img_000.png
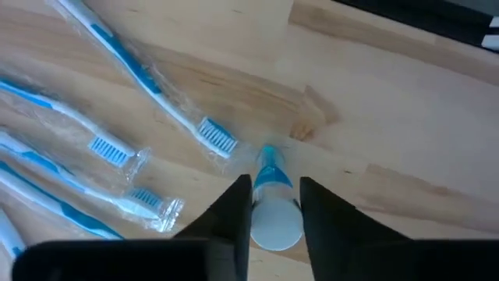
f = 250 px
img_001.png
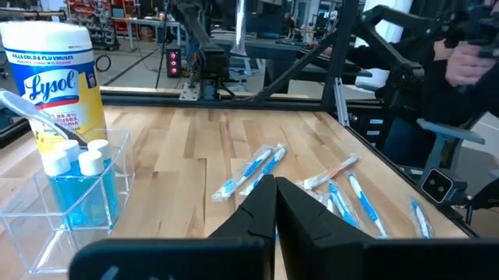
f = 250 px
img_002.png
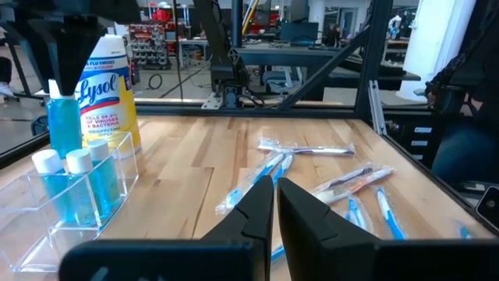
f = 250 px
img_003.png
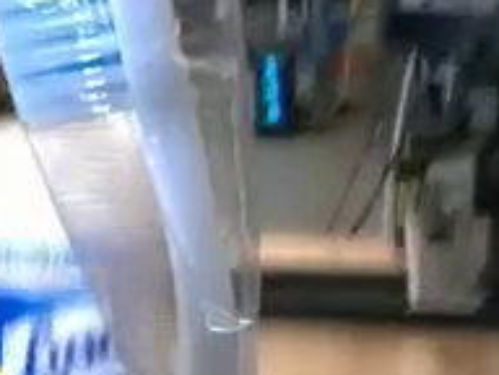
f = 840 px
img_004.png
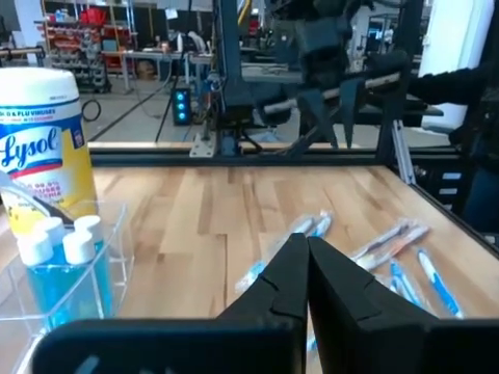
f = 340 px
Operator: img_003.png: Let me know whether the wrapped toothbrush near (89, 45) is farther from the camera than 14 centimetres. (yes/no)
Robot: No.
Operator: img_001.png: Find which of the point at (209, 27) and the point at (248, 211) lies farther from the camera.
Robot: My answer is the point at (209, 27).
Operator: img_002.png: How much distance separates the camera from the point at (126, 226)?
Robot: Close to 32.5 centimetres.
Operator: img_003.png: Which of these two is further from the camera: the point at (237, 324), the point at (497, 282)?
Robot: I'd go with the point at (497, 282).
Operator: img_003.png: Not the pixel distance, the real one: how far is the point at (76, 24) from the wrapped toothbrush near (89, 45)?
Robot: ~0.3 centimetres
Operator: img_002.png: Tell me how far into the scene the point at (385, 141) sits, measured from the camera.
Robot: I'd estimate 56.1 centimetres.
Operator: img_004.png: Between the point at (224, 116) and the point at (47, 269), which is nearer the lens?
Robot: The point at (47, 269) is nearer the lens.
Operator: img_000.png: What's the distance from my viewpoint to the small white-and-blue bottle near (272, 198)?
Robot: About 10.8 centimetres from the camera.
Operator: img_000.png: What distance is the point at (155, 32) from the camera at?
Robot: About 18.3 centimetres from the camera.
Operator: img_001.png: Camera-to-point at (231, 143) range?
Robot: 50.7 centimetres or so.
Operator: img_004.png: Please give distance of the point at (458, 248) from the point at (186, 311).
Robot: About 36.8 centimetres, straight-line.
